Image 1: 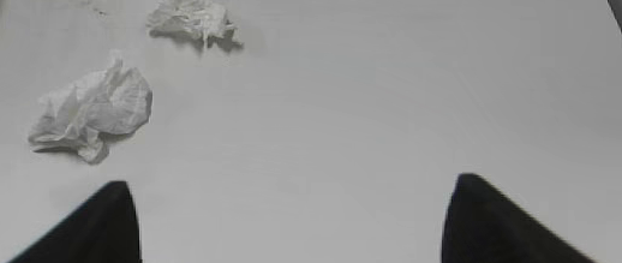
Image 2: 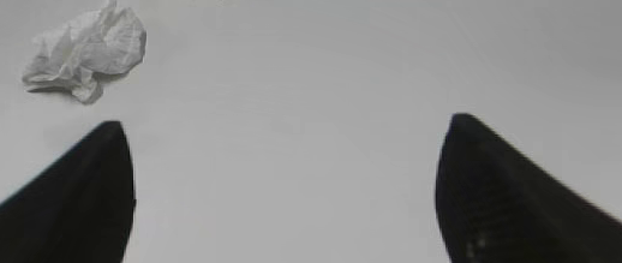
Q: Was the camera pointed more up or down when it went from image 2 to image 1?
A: up
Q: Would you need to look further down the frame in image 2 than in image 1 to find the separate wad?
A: no
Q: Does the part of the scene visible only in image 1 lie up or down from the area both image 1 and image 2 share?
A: up
